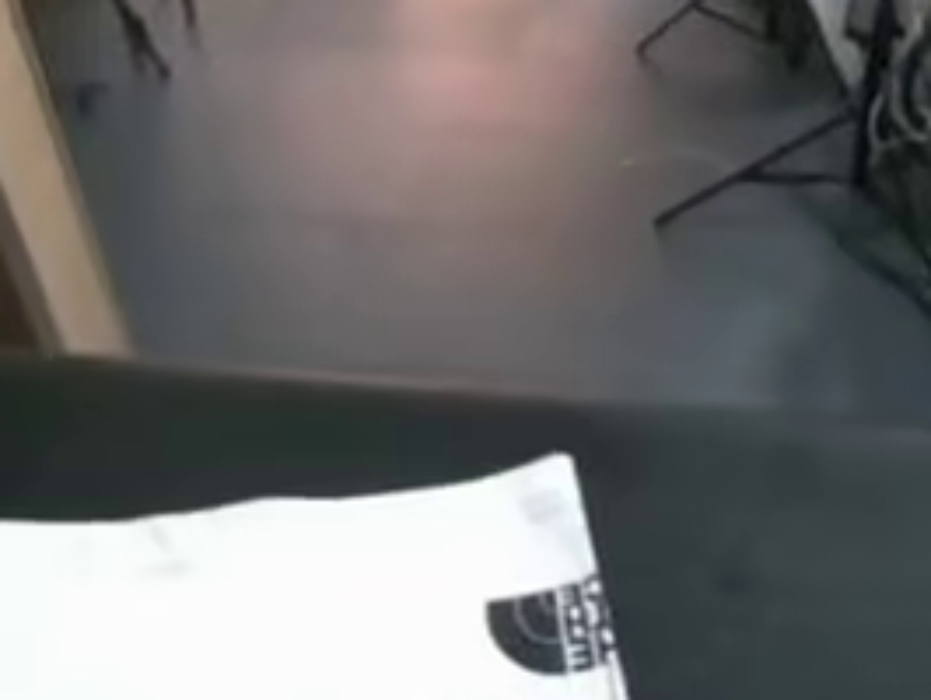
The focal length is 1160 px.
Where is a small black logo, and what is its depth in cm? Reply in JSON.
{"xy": [554, 624], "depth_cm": 25.8}
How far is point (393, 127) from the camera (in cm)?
263.1
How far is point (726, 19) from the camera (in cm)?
315.2
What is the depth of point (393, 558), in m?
0.276
